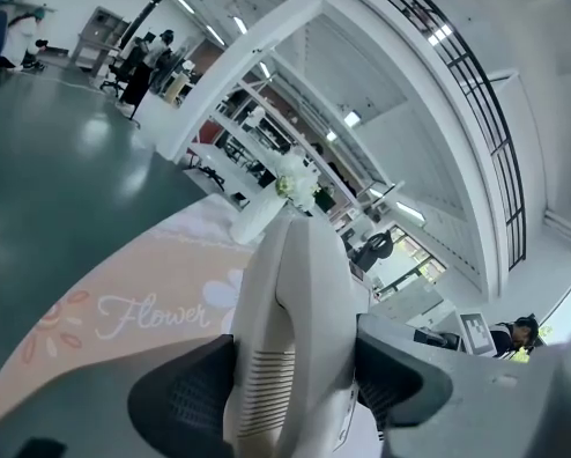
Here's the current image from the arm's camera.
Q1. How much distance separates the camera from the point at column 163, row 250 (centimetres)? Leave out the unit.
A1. 28.1

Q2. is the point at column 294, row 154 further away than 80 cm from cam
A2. No.

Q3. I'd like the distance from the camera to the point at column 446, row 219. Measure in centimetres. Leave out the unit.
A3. 266.9

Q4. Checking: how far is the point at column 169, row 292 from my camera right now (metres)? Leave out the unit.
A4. 0.237

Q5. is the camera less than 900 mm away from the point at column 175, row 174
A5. No.

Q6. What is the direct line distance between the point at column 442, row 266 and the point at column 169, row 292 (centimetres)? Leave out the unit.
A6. 510.9

